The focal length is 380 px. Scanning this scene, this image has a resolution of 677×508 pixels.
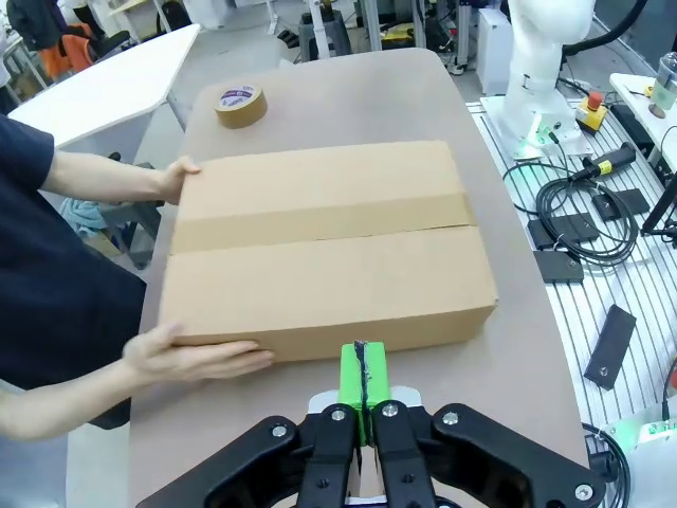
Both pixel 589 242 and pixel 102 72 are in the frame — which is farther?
pixel 102 72

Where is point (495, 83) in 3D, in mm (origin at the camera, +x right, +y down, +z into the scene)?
(980, -1088, 2055)

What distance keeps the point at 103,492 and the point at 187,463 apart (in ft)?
4.278

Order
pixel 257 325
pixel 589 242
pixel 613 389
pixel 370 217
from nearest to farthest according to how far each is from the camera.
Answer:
pixel 257 325
pixel 370 217
pixel 613 389
pixel 589 242

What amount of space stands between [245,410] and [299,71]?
754 millimetres

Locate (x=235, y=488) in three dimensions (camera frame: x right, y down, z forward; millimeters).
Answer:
(-26, 59, 84)

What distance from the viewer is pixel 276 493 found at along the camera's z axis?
98 millimetres

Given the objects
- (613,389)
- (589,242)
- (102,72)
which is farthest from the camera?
(102,72)

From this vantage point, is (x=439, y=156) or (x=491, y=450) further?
(x=439, y=156)

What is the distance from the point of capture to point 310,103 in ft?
2.508

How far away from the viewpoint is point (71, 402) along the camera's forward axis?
1.217 feet

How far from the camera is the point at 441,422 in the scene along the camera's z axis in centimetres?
9.8

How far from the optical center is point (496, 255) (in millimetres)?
512

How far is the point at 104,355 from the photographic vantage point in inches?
21.24

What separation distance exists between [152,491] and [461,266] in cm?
48.2

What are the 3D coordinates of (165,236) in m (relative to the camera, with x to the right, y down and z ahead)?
(-0.300, -0.040, 0.625)

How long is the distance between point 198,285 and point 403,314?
0.226 meters

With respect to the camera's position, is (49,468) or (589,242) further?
(49,468)

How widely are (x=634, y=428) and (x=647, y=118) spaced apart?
2.644ft

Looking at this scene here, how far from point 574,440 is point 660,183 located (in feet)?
2.411

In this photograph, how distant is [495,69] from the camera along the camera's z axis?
1.968m

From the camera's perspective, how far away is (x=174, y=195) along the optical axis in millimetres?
523

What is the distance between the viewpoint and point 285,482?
9.8cm
